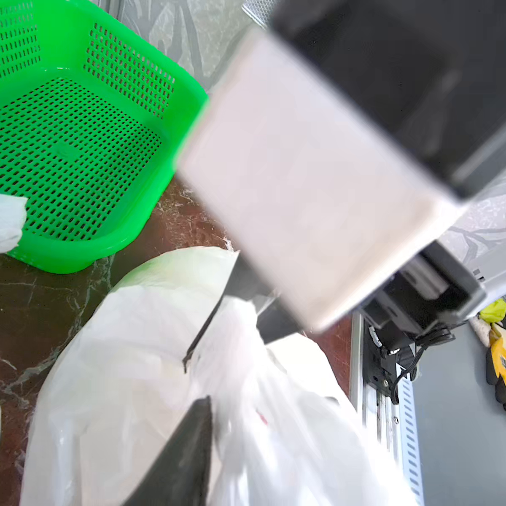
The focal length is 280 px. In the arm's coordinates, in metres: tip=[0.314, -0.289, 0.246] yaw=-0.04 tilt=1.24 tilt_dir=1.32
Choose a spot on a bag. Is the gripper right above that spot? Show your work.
Bag: at (318, 461)
Where the gripper would land: (128, 476)
Error right in the image ≈ -0.001 m
Error up in the image ≈ -0.016 m (as if seen from straight overhead; perspective puts the point's pixel above the landing spot)
Image right, in the arm's axes = (cos(yaw), sin(yaw)) = (cos(-0.04), sin(-0.04)) = (0.999, -0.040)
Image up, in the arm's axes = (-sin(yaw), cos(yaw)) = (0.040, 0.999)
Move = error right · image right + error up · image up = -0.001 · (0.999, -0.040) + (-0.016) · (0.040, 0.999) = (-0.002, -0.016) m
New position = tip + move = (0.314, -0.289) + (-0.002, -0.016) = (0.312, -0.305) m
Distance to move = √((-0.002)² + (-0.016)²) = 0.016 m
Lined up (within 0.02 m)? 0.016 < 0.02, so yes
